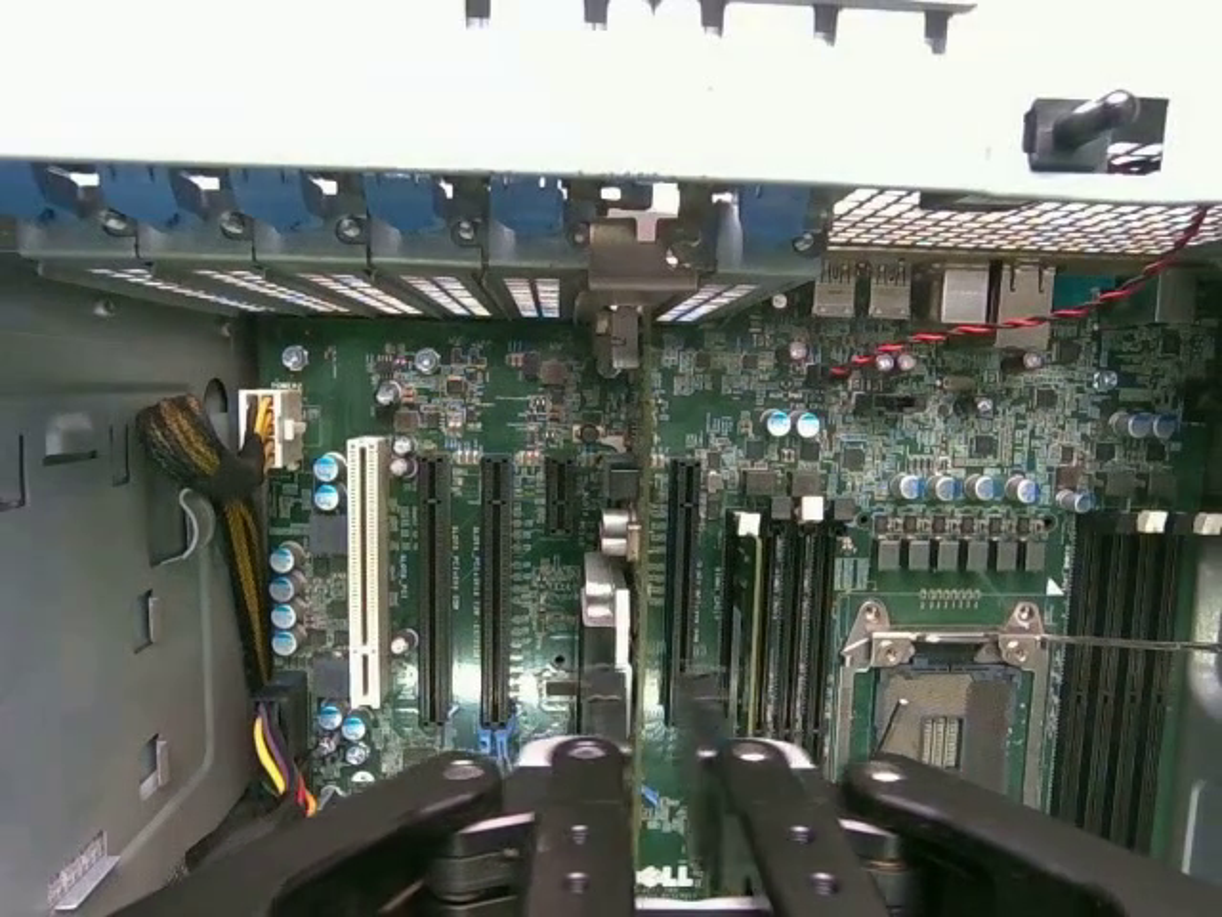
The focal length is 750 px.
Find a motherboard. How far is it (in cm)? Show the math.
Position in the image: (842, 539)
Edge pixels: (273, 616), (1173, 573)
Span in pixels = sqrt((1173 - 273)^2 + (616 - 573)^2) = 901 px
True span ≈ 30.8 cm
Depth = focal length * true span / span in pixels = 750 * 30.8 / 901 = 25.6 cm
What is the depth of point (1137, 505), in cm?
25.9
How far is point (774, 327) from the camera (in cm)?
24.6
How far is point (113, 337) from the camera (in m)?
0.170
